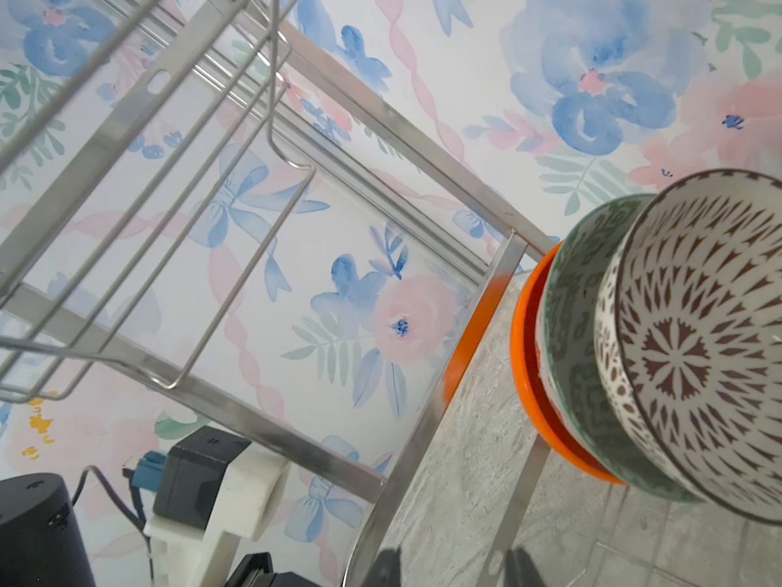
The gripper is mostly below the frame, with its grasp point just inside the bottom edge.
In image terms, is the white lattice bowl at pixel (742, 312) left of the end effector? Reply YES or NO.
NO
After a 2 inches push forward along its pointing axis, is the end effector still shy of the white lattice bowl? Reply YES or NO.
YES
Vertically, in the tool's frame, how far is it from the tool tip's line to the white lattice bowl?
0.3 inches up
